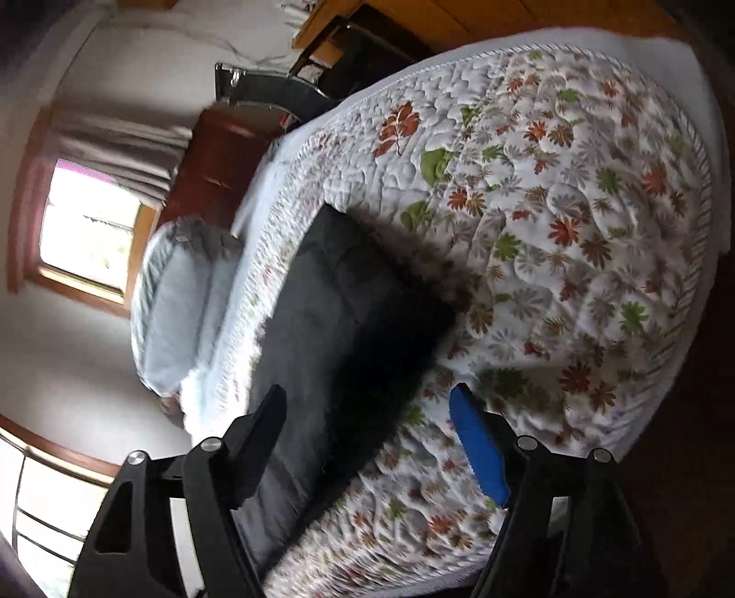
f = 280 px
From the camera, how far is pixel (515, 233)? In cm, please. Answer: Close to 14.9 centimeters.
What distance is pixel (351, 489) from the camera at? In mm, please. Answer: 223 millimeters or so.
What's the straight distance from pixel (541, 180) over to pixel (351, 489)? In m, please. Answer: About 0.286 meters, straight-line.
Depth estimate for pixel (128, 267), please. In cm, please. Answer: The depth is 168.3 centimeters.
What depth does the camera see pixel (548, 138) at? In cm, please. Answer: Around 12.6 centimeters.
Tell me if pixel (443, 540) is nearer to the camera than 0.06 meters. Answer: No.
